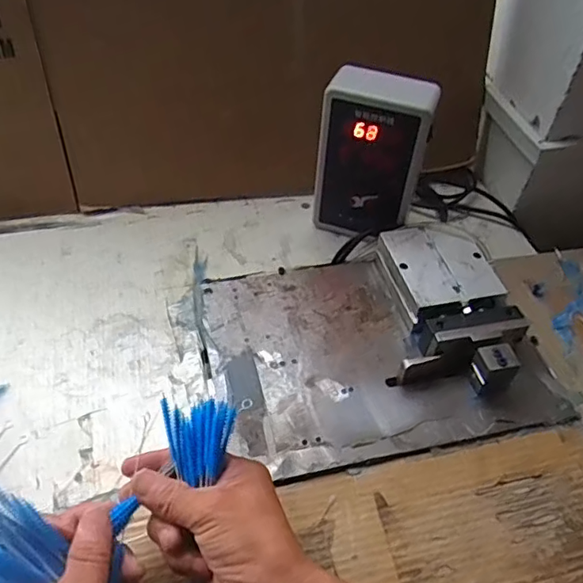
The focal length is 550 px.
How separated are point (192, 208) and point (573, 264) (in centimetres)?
46.1

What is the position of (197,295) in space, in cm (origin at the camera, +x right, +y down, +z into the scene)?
(-9.8, 0.5, 57.7)

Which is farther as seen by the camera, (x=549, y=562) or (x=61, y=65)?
(x=61, y=65)

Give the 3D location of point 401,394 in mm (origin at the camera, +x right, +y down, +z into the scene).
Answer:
(100, 94, 505)

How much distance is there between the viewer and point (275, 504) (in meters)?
0.360

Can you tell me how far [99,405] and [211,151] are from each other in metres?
0.338

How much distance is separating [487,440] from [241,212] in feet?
1.267

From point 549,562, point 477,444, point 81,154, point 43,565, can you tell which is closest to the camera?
point 43,565

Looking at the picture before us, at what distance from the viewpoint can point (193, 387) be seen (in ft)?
1.684

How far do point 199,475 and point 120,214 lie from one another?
1.316 ft

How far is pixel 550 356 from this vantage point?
55.4 cm

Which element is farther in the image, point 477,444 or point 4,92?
point 4,92

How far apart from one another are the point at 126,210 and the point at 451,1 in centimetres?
46.1

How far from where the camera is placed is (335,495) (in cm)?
44.6

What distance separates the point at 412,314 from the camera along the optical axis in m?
0.547

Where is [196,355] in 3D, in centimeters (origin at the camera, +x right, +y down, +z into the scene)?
(-9.2, 6.2, 53.7)

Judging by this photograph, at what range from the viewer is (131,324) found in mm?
561

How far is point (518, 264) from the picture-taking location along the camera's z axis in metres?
0.642

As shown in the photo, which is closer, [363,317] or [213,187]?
[363,317]

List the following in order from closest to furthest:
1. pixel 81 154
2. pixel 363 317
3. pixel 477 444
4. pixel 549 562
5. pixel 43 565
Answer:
pixel 43 565 < pixel 549 562 < pixel 477 444 < pixel 363 317 < pixel 81 154

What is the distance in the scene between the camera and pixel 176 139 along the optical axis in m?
0.671

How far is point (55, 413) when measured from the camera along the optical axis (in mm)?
487

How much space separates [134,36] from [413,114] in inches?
12.64
